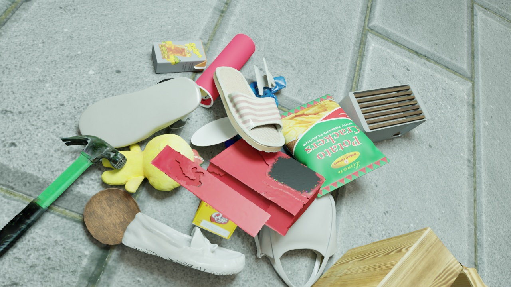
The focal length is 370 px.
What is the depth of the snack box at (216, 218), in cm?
77.2
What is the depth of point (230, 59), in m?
0.906
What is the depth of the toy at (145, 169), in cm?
77.8
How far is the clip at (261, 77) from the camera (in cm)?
92.1
